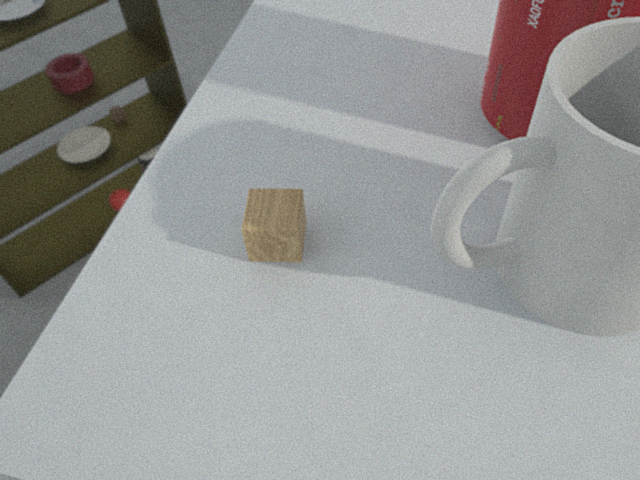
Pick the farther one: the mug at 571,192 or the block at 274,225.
the block
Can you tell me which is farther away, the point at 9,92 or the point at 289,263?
the point at 9,92
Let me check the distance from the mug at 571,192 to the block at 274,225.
~0.114 m
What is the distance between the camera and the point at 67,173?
~1.711 m
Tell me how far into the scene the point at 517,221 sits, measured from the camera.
~0.220 m
